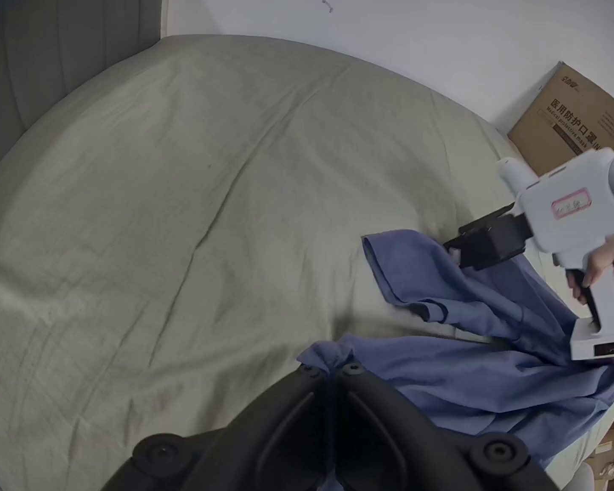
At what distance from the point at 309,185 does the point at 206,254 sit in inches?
5.00

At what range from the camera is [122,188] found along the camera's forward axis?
19.9cm

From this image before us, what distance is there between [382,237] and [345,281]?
0.204 feet

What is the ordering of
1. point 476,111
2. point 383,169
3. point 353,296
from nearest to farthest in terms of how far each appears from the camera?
1. point 353,296
2. point 383,169
3. point 476,111

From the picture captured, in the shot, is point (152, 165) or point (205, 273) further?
point (152, 165)

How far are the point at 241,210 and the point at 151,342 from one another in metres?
0.134

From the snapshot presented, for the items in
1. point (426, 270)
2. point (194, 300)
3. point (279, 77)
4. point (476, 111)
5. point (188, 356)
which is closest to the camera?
point (188, 356)

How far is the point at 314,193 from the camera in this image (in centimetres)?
24.6

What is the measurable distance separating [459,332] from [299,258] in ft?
0.561

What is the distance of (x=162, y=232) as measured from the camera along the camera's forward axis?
0.186 m

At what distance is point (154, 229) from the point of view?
0.185 meters

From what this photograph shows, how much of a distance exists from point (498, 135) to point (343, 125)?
0.810 m

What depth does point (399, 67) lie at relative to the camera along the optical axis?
0.685 metres

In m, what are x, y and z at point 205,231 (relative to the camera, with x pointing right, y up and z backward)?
(-0.087, 0.013, -0.196)

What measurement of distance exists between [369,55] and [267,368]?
0.951m

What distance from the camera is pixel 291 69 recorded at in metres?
0.452

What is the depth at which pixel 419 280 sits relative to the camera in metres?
0.213

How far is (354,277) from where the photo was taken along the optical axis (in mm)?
202

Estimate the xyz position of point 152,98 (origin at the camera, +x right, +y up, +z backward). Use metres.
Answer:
(-0.258, 0.241, -0.299)

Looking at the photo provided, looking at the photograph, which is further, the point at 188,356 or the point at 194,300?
the point at 194,300

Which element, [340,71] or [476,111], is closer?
[340,71]

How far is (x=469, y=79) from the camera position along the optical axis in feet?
2.122

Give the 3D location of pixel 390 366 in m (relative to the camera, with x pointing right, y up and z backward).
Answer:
(0.059, -0.087, -0.153)
